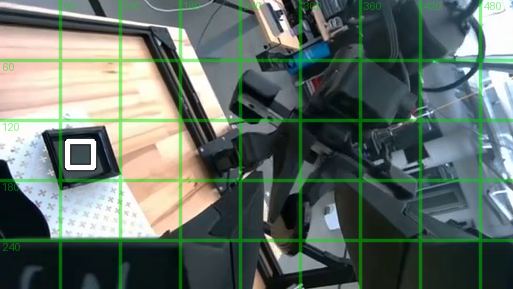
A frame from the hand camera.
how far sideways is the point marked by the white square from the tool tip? Left: 8.9 inches.
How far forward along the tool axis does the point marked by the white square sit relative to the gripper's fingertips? 7.0 inches.
